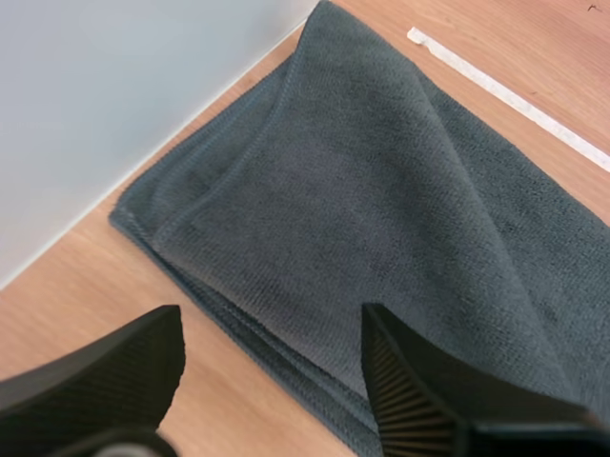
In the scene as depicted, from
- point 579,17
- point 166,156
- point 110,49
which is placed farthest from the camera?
point 579,17

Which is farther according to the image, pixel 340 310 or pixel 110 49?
pixel 340 310

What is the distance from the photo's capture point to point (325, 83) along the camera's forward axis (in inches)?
8.34

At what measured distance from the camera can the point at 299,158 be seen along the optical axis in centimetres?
20.2

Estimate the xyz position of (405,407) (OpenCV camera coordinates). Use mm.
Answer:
(19, 36, 74)

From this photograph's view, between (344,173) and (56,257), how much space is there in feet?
0.496

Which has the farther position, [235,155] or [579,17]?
[579,17]

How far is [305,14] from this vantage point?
0.803ft

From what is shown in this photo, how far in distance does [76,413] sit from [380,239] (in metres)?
0.150

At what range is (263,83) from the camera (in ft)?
0.700

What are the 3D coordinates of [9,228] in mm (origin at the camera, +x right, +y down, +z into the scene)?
(-126, 1, 153)

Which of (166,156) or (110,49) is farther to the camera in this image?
(166,156)

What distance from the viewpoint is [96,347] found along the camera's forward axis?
0.083m

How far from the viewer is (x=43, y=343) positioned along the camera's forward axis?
0.551ft

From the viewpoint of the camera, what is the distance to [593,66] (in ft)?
0.881

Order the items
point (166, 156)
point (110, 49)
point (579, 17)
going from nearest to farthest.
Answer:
1. point (110, 49)
2. point (166, 156)
3. point (579, 17)

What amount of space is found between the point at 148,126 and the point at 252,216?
2.74 inches

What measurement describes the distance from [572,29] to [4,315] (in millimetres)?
404

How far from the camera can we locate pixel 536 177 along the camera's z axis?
0.208 m

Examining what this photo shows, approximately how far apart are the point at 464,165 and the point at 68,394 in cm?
20.2

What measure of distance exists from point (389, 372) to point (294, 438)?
0.109 m

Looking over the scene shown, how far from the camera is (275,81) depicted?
0.213 meters

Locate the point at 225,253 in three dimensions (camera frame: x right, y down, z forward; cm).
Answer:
(-4.3, 1.4, 18.4)
